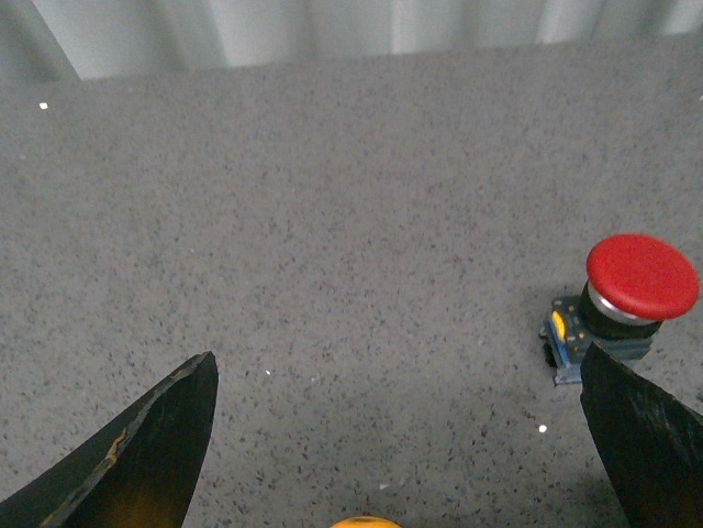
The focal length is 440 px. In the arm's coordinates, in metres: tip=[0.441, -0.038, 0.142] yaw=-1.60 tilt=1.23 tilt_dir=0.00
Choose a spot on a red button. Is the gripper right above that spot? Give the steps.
Red button: at (632, 292)
Going straight down, the gripper lands at: (388, 491)
Gap right in the picture ≈ 0.090 m
Gap up in the picture ≈ 0.047 m
Picture right, in the arm's axes = (cos(yaw), sin(yaw)) = (cos(-1.60), sin(-1.60)) = (-0.029, -1.000)
Picture up, in the arm's axes = (-sin(yaw), cos(yaw)) = (1.000, -0.029)
Move = gap right × picture right + gap up × picture up = 0.090 × (-0.029, -1.000) + 0.047 × (1.000, -0.029) = (0.044, -0.091) m
Goal = tip + move = (0.441, -0.038) + (0.044, -0.091) = (0.485, -0.129) m
Distance to move = √(0.044² + (-0.091)²) = 0.101 m
Lined up (within 0.02 m)? 0.101 ≥ 0.02, so no
